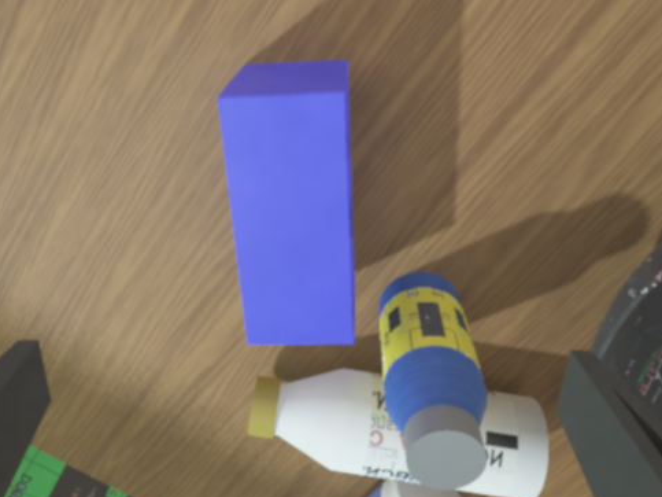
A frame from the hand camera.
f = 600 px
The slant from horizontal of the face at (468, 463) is 0 deg.
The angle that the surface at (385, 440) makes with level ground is 28 deg.
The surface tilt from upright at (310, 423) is 53 deg.
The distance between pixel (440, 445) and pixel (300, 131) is 12.7 cm.
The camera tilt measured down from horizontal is 61 deg.
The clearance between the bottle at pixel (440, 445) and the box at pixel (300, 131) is 1.8 cm.
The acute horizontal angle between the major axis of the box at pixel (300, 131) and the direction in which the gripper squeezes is 86 deg.
